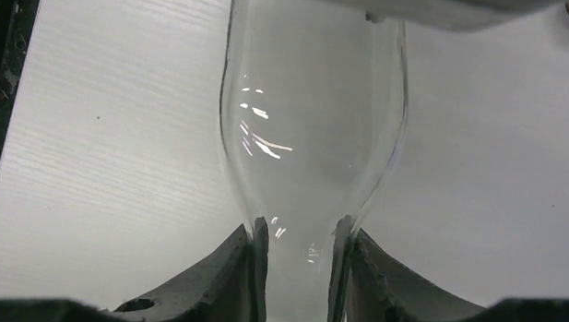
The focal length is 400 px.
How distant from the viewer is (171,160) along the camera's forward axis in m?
0.268

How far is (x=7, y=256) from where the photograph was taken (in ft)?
0.860

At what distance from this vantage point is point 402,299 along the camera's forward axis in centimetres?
7.4

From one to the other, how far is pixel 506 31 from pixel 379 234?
173 mm

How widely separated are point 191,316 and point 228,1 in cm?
24.0

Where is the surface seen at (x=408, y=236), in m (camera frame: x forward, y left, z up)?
(0.287, -0.092, -0.056)

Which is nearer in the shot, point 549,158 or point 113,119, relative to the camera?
point 113,119

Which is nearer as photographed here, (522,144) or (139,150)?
(139,150)

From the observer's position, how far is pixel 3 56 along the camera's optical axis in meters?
0.257

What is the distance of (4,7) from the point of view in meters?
0.255

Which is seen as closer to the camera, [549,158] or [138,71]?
[138,71]

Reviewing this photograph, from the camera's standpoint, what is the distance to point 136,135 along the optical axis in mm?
265

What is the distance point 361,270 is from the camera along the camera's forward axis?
0.316 ft

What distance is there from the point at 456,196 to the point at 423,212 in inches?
1.12

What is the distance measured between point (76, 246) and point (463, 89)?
11.35 inches

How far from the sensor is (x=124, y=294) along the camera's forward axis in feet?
0.887

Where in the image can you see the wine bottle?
[311,127]

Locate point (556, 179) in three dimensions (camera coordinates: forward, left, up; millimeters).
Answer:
(296, -210, -14)
